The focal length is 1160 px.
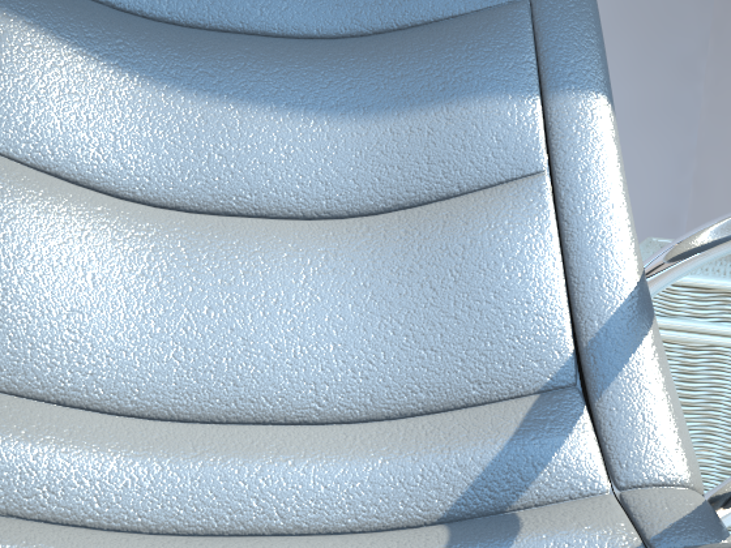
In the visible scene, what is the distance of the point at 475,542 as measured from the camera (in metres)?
0.82

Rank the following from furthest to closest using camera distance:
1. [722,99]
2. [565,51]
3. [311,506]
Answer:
[722,99] → [565,51] → [311,506]

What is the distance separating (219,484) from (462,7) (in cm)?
54

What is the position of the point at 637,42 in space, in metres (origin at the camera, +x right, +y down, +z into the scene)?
(0.90, -0.77, 3.87)

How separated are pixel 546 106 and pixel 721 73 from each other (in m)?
3.00

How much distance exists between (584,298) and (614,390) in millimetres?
87

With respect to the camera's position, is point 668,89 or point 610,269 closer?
point 610,269

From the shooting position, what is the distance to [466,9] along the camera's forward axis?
44.2 inches

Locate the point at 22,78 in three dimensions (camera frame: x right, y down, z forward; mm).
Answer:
(-277, -157, 967)

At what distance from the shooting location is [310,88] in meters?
1.06

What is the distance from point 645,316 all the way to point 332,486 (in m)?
0.31

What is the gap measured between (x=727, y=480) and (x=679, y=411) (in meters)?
0.07

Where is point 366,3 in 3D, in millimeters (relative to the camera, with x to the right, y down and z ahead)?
(1, -256, 1123)

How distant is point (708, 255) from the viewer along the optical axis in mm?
964

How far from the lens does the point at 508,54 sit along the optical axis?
3.55ft

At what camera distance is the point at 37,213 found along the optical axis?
3.00 feet

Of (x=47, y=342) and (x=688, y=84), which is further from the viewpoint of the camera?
(x=688, y=84)

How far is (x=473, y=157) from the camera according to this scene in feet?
3.38

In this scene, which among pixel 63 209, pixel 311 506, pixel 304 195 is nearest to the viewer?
pixel 311 506

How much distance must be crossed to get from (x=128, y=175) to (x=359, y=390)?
0.26 m

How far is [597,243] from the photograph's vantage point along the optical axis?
3.24 feet

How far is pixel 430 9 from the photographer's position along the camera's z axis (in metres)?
1.12

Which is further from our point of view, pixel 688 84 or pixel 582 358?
pixel 688 84
